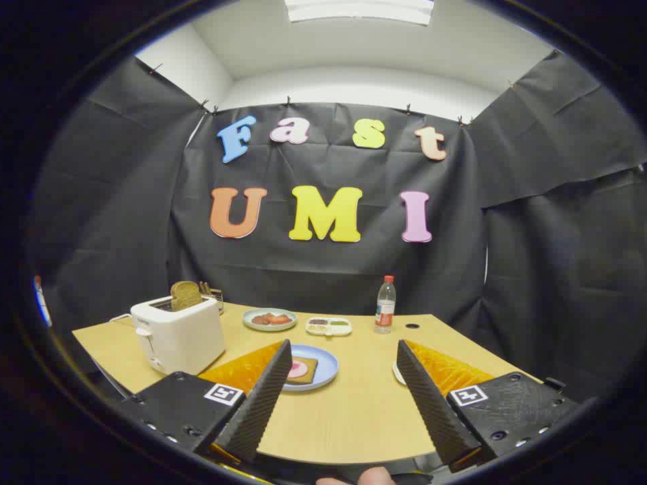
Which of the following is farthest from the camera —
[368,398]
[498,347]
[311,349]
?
[498,347]

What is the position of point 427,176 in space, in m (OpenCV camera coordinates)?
(0.562, -0.429, 1.048)

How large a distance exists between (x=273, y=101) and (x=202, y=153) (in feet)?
2.033

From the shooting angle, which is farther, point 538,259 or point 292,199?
point 292,199

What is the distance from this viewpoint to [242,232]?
42.44 inches

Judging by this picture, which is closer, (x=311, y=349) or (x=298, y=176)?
(x=311, y=349)

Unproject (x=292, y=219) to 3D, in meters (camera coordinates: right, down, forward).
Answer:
(-0.156, -0.133, 1.081)

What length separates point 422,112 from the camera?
3.513ft

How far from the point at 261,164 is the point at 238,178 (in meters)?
0.160

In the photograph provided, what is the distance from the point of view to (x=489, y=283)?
89.3cm

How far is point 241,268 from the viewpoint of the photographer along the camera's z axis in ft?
3.447

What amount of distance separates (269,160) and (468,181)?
3.761ft

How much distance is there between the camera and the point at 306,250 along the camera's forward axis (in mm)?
1061

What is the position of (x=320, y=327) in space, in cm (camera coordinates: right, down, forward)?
(-1.8, 33.1, 69.4)

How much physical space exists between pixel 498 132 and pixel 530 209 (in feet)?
1.901

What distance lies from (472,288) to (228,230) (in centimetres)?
135.6

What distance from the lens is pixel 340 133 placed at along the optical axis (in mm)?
1106

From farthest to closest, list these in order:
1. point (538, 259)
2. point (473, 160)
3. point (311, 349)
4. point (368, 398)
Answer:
point (473, 160)
point (538, 259)
point (311, 349)
point (368, 398)

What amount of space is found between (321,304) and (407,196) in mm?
774

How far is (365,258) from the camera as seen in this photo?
1.042m

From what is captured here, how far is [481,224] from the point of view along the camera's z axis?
0.968m

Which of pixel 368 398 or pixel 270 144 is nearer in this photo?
pixel 368 398

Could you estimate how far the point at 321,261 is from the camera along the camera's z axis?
1051 millimetres
